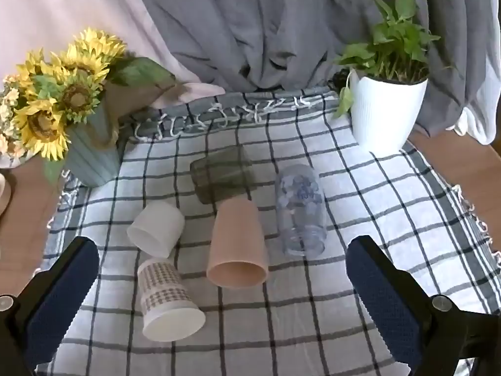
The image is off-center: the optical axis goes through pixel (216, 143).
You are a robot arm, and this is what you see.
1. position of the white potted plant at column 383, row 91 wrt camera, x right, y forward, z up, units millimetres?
(247, 413, 91)
